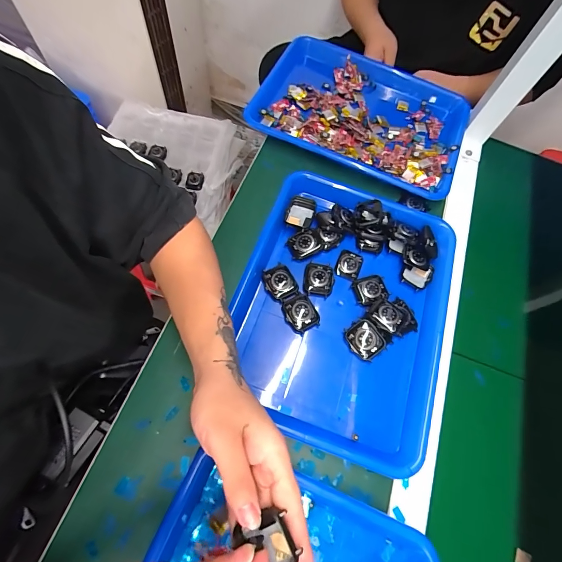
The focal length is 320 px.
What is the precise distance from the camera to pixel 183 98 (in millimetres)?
1151

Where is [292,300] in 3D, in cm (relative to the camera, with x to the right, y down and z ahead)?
(1.4, 2.4, 39.9)

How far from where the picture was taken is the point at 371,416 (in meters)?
0.362

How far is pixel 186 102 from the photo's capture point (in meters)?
1.204

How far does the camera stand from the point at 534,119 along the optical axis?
106.8 centimetres

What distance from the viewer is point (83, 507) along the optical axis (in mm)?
309

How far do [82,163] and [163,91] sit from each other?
1004mm

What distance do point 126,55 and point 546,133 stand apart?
141.4cm

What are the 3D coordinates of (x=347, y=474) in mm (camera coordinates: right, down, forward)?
(72, 208, 347)

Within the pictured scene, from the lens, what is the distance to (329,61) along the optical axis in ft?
1.901

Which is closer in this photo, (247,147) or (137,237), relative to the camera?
(137,237)

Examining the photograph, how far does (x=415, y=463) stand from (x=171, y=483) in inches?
9.74

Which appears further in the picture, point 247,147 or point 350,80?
point 247,147

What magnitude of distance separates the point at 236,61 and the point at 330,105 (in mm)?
906

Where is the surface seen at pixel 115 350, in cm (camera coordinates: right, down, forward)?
(-22.1, 9.2, 43.1)

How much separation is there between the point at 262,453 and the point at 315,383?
0.520ft

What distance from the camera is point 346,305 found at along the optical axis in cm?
41.1

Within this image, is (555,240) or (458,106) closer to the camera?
(458,106)

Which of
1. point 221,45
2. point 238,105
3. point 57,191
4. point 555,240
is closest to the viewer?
point 57,191

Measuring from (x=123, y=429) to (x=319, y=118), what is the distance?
50.7cm

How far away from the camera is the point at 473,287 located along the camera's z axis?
0.838 m

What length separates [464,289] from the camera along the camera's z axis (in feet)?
2.803

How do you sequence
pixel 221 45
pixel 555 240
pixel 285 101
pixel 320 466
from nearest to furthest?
pixel 320 466, pixel 285 101, pixel 555 240, pixel 221 45
